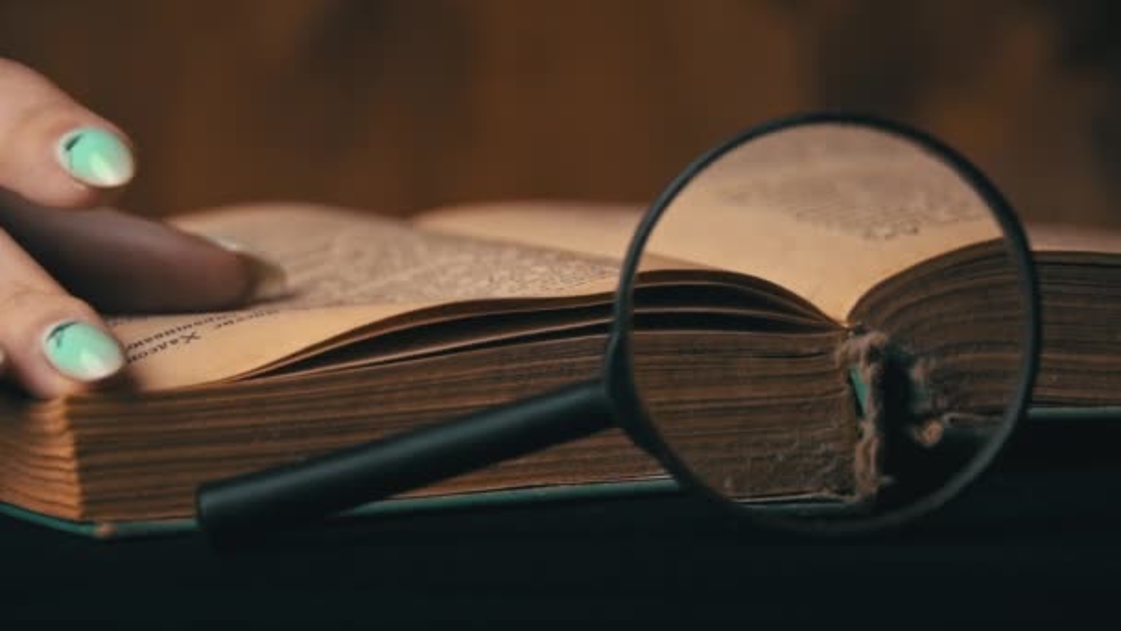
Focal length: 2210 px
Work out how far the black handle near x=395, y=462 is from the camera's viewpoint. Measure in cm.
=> About 41.5cm from the camera.
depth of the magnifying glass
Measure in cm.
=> The depth is 44.7cm.
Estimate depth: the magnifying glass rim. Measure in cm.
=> Its depth is about 43.1cm.
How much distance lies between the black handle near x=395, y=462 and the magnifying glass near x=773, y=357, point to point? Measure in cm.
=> They're about 8.3cm apart.
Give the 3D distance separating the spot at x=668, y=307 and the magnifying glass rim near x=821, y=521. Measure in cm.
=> roughly 5.2cm
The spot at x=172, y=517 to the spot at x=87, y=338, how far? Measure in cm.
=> About 3.9cm, straight-line.
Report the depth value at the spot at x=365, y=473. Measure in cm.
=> Its depth is about 41.5cm.
